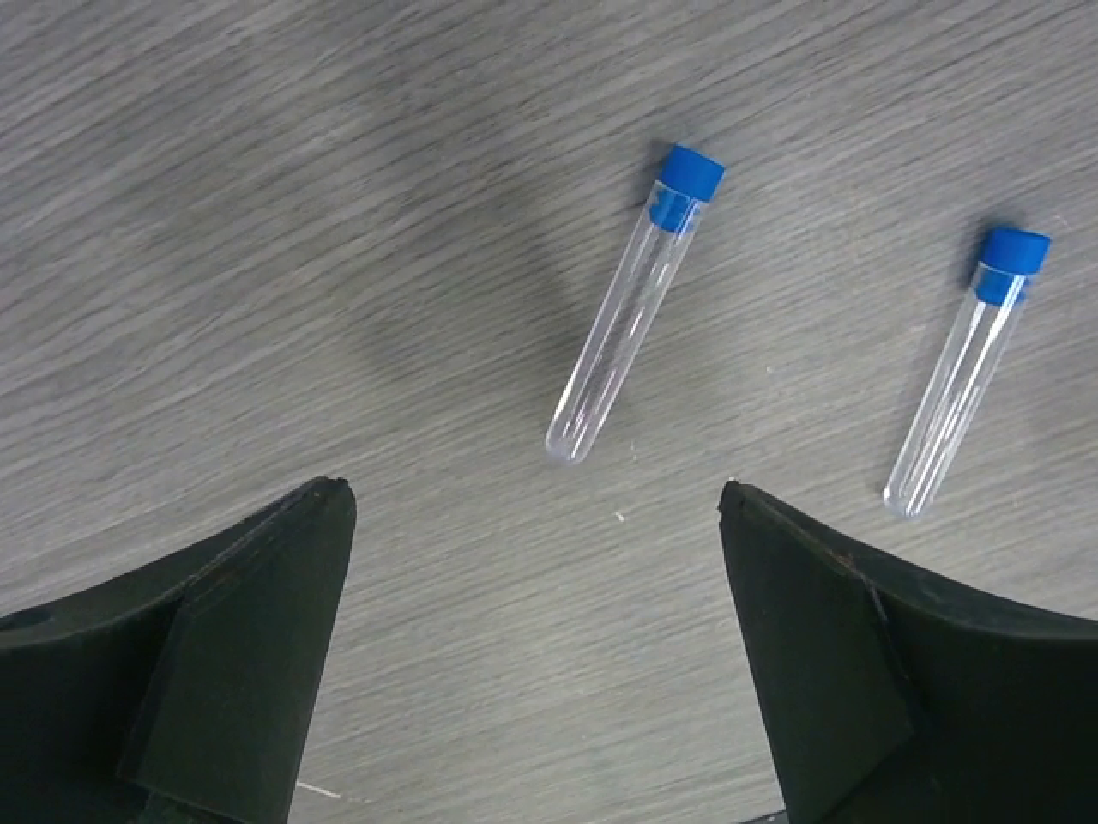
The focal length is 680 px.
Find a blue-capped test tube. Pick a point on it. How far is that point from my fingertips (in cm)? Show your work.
Where the fingertips would meet: at (535, 498), depth: about 14.9 cm
Blue-capped test tube: at (688, 181), depth: about 14.7 cm
Ahead = object depth - fingertip depth = 14.7 - 14.9 = -0.2 cm
Right of the fingertips: about 3.4 cm
Down from the fingertips: about -7.0 cm
Straight-line distance = sqrt(ahead^2 + right^2 + down^2) = sqrt((-0.2)^2 + 3.4^2 + (-7.0)^2) = 7.8 cm
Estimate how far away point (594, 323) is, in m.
0.17
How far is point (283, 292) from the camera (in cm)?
16.4
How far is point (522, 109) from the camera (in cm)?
14.7
